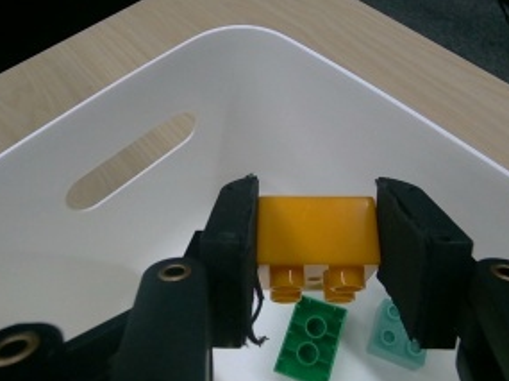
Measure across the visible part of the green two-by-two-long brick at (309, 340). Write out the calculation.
Physical size ≈ 3.2 cm
Opposite edges: (285, 332), (336, 350)
Size in pixels = √((336 − 285)² + (350 − 332)²) = 54 px
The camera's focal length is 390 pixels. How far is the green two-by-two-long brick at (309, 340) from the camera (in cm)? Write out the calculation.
Depth = focal length × physical size ÷ size in pixels = 390 × 3.2 ÷ 54 = 23.1 cm
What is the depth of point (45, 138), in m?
0.170
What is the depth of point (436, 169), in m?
0.176
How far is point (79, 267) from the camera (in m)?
0.228
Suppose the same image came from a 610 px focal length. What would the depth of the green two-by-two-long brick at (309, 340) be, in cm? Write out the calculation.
Depth = focal length × physical size ÷ size in pixels = 610 × 3.2 ÷ 54 = 36.1 cm
